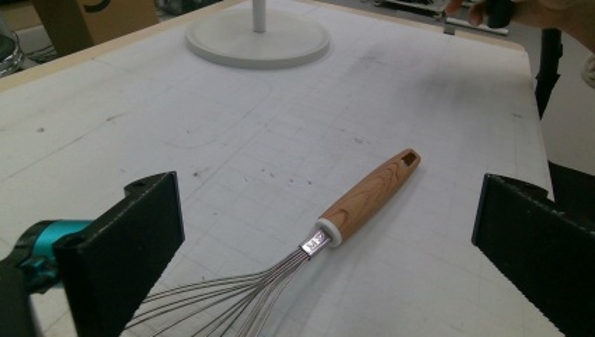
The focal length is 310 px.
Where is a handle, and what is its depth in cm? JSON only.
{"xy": [368, 197], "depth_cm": 20.9}
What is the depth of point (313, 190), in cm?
23.7
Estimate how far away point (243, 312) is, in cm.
16.6
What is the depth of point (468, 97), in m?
0.371
